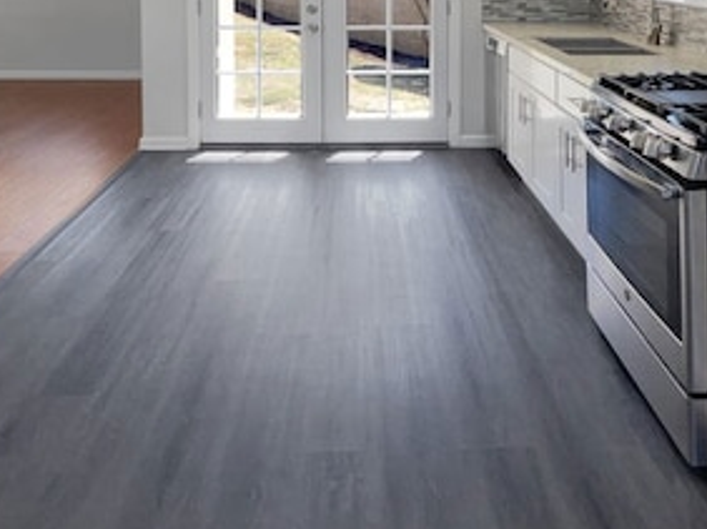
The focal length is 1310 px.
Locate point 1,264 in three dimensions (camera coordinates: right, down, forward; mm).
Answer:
(-1528, 0, 5773)

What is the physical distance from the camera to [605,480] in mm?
3263

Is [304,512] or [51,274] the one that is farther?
[51,274]

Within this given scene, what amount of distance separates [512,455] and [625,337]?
744mm

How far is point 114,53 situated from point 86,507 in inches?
452

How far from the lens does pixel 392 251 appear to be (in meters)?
5.91

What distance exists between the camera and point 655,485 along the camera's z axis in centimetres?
323

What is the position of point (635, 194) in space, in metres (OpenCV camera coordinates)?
(0.80, -0.20, 3.68)

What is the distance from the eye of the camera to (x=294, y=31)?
9.02m

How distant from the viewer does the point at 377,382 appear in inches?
160

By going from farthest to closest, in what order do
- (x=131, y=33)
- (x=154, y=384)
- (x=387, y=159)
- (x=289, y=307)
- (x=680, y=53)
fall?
1. (x=131, y=33)
2. (x=387, y=159)
3. (x=680, y=53)
4. (x=289, y=307)
5. (x=154, y=384)

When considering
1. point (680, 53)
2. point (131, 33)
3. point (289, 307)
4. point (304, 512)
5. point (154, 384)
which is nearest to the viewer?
point (304, 512)

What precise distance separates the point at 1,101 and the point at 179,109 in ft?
12.5

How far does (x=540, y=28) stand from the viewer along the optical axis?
811 cm

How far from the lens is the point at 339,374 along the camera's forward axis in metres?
4.16

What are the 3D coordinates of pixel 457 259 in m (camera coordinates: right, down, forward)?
(0.46, -0.02, 5.77)

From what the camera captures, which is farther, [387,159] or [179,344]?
[387,159]

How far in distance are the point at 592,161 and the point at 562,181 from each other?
1.39 meters

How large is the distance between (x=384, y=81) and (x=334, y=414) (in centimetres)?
561

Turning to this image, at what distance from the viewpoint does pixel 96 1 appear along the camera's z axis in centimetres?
1396

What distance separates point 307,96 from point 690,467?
6.16m

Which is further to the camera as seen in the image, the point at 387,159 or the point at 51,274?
the point at 387,159

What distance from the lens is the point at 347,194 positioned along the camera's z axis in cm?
736
